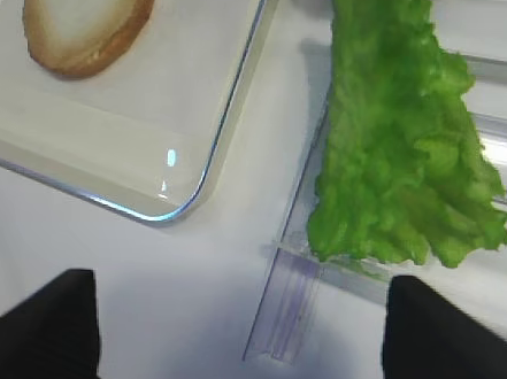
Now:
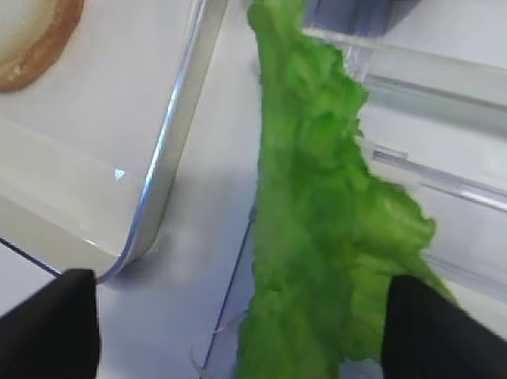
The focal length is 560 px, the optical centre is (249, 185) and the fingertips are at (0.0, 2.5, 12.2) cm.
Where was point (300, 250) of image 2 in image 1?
[379, 119]
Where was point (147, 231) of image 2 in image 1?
[212, 180]
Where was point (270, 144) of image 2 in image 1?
[348, 62]
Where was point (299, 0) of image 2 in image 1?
out of view
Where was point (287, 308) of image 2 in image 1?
[368, 166]
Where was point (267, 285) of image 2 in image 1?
[346, 164]
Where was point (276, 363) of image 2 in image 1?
[358, 209]
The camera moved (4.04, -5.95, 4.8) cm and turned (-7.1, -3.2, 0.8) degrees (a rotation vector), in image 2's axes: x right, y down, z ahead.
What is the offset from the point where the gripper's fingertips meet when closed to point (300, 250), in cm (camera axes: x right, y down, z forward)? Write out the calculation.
Same point in image 1: (379, 119)
Lens distortion: small
Without the rotation = (379, 119) rotated by (7.1, 3.2, -0.8) degrees = (414, 44)
Parallax in y = 44 - 250 = -206 px
Pixels from centre = 44 - 185 = -141 px
Depth = (focal length · move down - pixels from centre · move ahead) / parallax = (560 · (-5.95) - (-141) · 4.8) / (-206) = (-3332 - (-676.8)) / (-206) = -2655.2 / (-206) = 12.9 cm
Right of the camera = (x - centre x) · depth / focal length = (300 - 249) · 12.9 / 560 = 1.2 cm
Down from the camera = (y - centre y) · depth / focal length = (250 - 185) · 12.9 / 560 = 1.5 cm
Offset = (right, down, depth) - fingertips = (1.2, 1.5, 12.9) - (0.0, 2.5, 12.2) = (1.2, -1.0, 0.7) cm
Would closing now pinch that exact spot? maybe
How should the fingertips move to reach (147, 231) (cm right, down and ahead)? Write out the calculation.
Same point in image 1: (212, 180)
Lens distortion: small
Without the rotation = (212, 180) rotated by (7.1, 3.2, -0.8) degrees = (243, 111)
Parallax in y = 111 - 231 = -120 px
Pixels from centre = 111 - 185 = -74 px
Depth = (focal length · move down - pixels from centre · move ahead) / parallax = (560 · (-5.95) - (-74) · 4.8) / (-120) = (-3332 - (-355.2)) / (-120) = -2976.8 / (-120) = 24.8 cm
Right of the camera = (x - centre x) · depth / focal length = (147 - 249) · 24.8 / 560 = -4.5 cm
Down from the camera = (y - centre y) · depth / focal length = (231 - 185) · 24.8 / 560 = 2.0 cm
Offset = (right, down, depth) - fingertips = (-4.5, 2.0, 24.8) - (0.0, 2.5, 12.2) = (-4.5, -0.5, 12.6) cm
Would closing now pinch that exact spot? no
